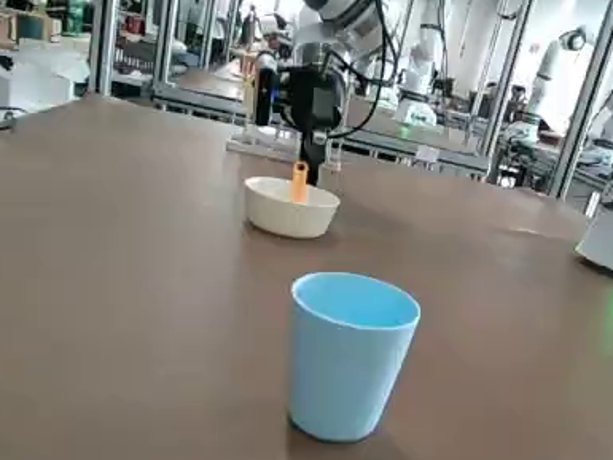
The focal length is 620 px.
Query: How far from the camera would you say the surface at x=351, y=166 is?
[a] 245.5 centimetres [b] 134.6 centimetres
Result: b
Query: Is the surface at x=430, y=339 less than 40 centimetres out from the lens?
[a] No [b] Yes
Result: a
Query: So how far away from us is the surface at x=10, y=131 in this picture?
[a] 99.4 centimetres [b] 146.2 centimetres
Result: a
Query: Find the distance between the surface at x=573, y=258 and the camera.
[a] 180.5 centimetres [b] 95.7 centimetres [c] 50.8 centimetres
Result: b
Query: Estimate depth: the surface at x=513, y=288.
[a] 11.6 centimetres [b] 21.4 centimetres [c] 39.8 centimetres [d] 73.7 centimetres
Result: d
Query: Pick the nearer of the surface at x=123, y=204 and the surface at x=295, y=408.
[a] the surface at x=123, y=204 [b] the surface at x=295, y=408
Result: b
Query: Estimate how far the surface at x=351, y=166 lies from the surface at x=10, y=131 in the physical scene.
[a] 64.0 centimetres [b] 120.1 centimetres [c] 423.2 centimetres [d] 225.4 centimetres
Result: a
